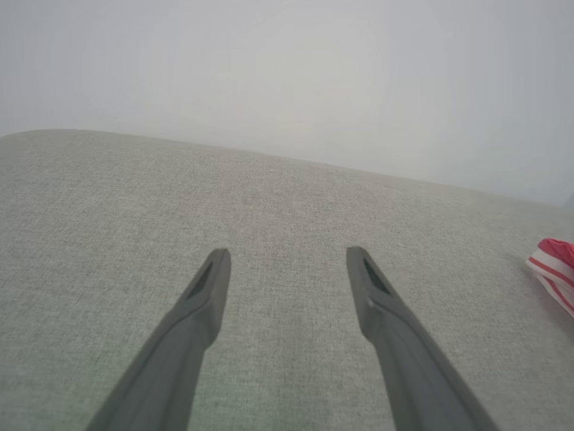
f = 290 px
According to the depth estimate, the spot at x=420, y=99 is 0.500 metres from the camera.
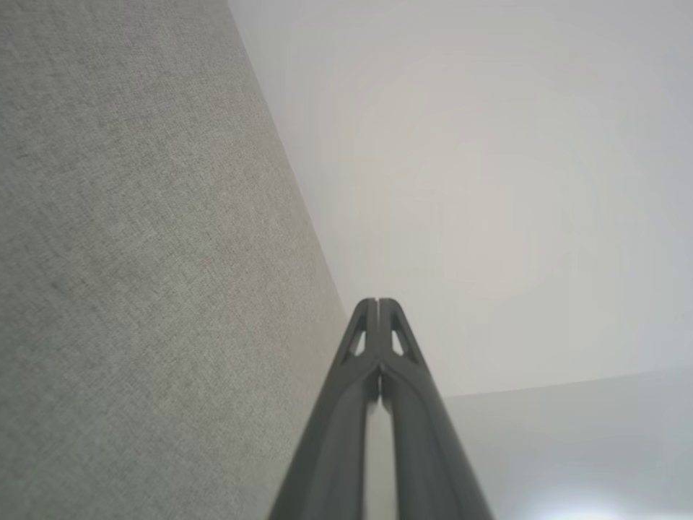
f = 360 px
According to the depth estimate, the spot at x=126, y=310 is 0.170 metres from the camera.
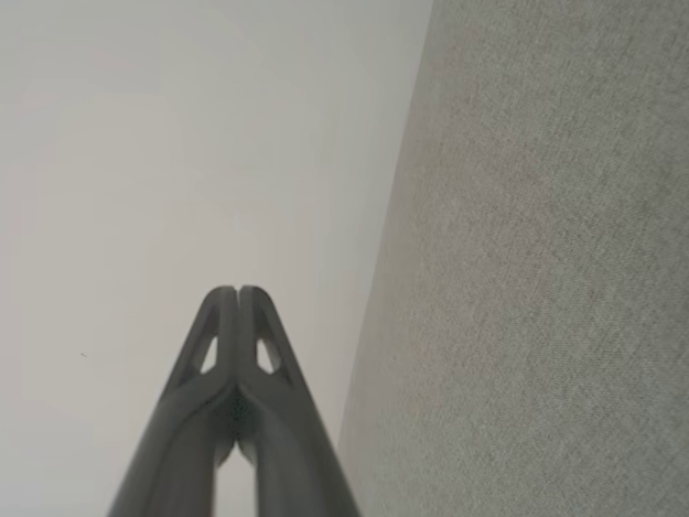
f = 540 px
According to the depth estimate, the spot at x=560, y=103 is 0.215 metres from the camera.
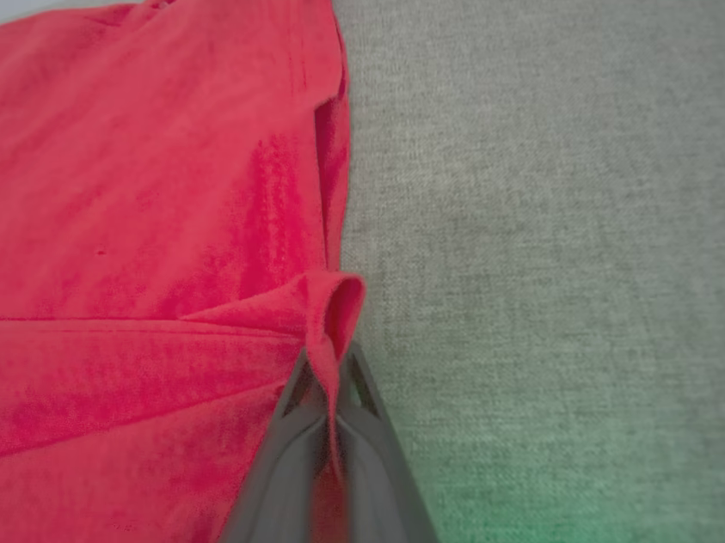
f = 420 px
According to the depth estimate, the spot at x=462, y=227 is 0.121 metres from the camera.
